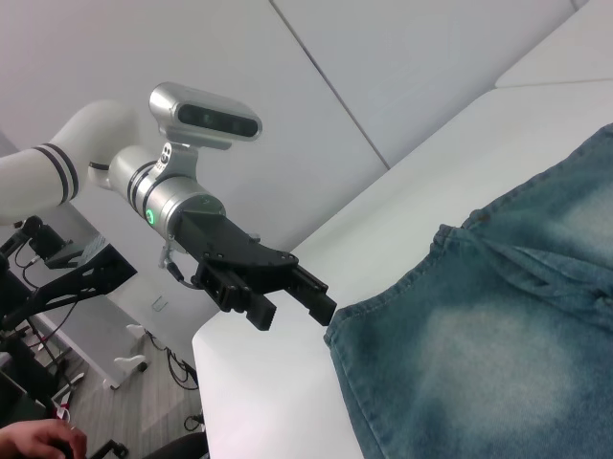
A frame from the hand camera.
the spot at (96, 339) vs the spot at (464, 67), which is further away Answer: The spot at (96, 339) sits farther back.
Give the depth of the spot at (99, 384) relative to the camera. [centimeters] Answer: Close to 333 centimeters.
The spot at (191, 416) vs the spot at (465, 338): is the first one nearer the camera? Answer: no
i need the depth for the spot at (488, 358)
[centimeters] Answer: Roughly 43 centimeters.
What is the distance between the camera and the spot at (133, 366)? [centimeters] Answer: 314 centimeters from the camera.
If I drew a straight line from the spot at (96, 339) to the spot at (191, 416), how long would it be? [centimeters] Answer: My estimate is 113 centimeters.
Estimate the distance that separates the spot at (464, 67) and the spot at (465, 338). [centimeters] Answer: 57 centimeters
